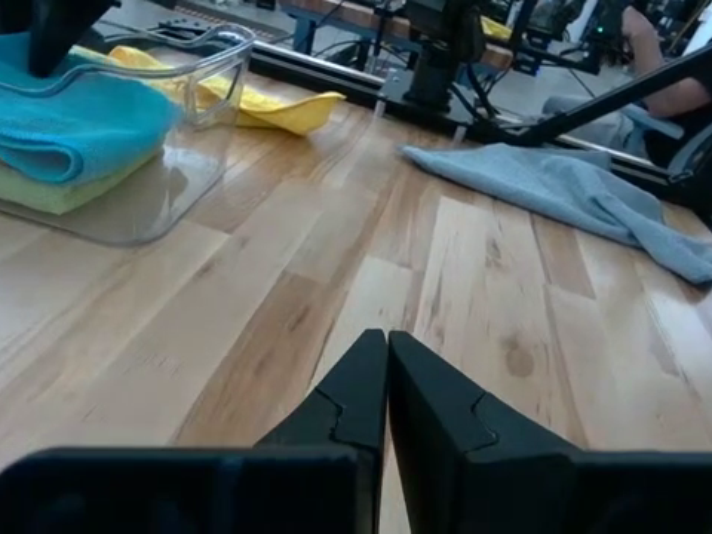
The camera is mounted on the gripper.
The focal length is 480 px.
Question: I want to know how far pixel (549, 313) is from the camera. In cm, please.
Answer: roughly 34.0 cm

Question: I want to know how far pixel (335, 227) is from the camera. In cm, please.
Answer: roughly 36.9 cm

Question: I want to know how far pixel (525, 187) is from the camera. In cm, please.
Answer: roughly 49.1 cm

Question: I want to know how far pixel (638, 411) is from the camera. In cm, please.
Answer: roughly 27.7 cm

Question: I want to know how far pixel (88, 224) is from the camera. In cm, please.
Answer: roughly 29.4 cm

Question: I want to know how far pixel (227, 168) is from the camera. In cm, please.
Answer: roughly 40.6 cm

